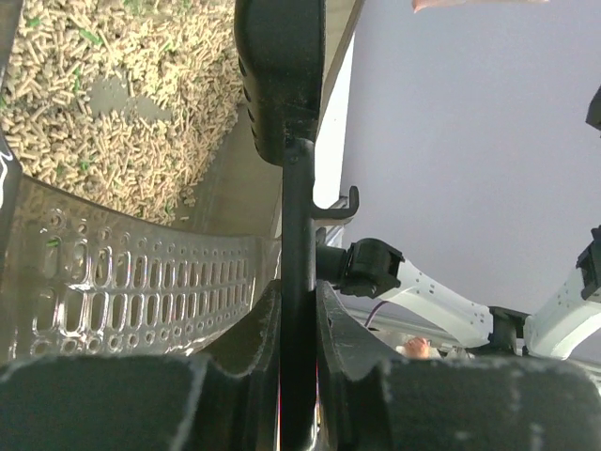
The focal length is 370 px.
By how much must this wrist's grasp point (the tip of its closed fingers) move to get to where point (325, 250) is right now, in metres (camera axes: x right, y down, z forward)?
(0.038, 0.019, 0.468)

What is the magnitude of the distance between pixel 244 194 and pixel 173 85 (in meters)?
0.098

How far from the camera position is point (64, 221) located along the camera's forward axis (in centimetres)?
11.7

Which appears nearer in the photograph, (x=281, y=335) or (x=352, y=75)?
(x=281, y=335)

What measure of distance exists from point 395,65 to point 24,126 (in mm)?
774

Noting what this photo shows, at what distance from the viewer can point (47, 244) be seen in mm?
111

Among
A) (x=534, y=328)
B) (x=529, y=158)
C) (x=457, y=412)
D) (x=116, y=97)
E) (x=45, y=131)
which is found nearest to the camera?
(x=457, y=412)

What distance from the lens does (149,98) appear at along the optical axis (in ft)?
0.757

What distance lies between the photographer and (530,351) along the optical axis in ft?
1.940

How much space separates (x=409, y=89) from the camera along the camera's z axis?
79.7cm

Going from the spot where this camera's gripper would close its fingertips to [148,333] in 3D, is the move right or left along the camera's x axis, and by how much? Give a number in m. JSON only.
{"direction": "left", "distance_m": 0.065}

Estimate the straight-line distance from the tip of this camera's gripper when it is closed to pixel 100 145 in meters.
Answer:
0.131

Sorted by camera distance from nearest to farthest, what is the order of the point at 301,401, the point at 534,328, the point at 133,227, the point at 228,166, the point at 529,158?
the point at 301,401
the point at 133,227
the point at 228,166
the point at 534,328
the point at 529,158

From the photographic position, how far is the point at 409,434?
30mm

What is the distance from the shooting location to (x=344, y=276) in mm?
593

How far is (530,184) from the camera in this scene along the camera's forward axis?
2.541 ft

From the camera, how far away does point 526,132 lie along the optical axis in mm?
751

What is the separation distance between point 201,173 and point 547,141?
746 millimetres

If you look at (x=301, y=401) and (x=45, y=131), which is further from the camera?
(x=45, y=131)

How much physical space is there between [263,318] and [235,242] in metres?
0.139

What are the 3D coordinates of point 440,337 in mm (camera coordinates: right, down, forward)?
(338, 269, 899)

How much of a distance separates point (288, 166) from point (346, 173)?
0.772 metres

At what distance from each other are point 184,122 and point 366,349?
23.6 cm

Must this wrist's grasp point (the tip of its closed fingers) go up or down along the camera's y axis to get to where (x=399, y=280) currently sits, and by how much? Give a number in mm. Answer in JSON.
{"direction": "down", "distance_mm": 63}

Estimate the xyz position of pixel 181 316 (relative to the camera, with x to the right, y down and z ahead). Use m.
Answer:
(-0.060, 0.043, 0.181)

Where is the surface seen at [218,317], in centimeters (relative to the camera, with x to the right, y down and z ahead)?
(-5.0, 5.2, 21.5)
